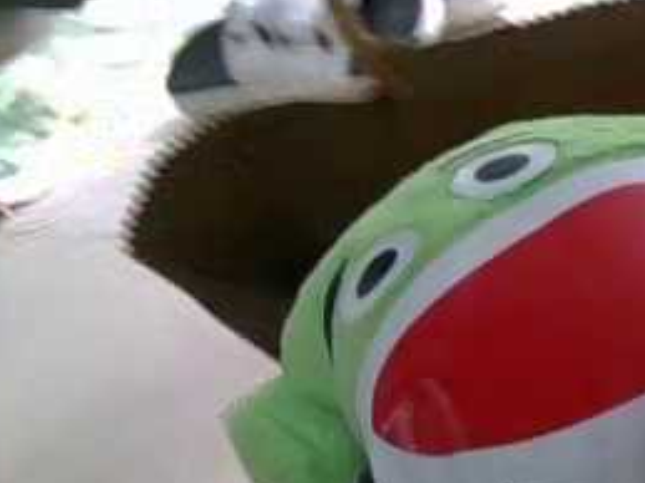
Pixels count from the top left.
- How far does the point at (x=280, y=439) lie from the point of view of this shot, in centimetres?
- 10.7 centimetres
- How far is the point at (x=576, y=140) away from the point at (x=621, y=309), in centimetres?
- 2.3 centimetres
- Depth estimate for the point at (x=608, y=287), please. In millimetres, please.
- 67 millimetres
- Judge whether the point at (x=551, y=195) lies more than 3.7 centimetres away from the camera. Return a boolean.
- true
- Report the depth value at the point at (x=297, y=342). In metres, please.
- 0.106 metres
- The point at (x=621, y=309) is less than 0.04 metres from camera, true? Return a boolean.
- false
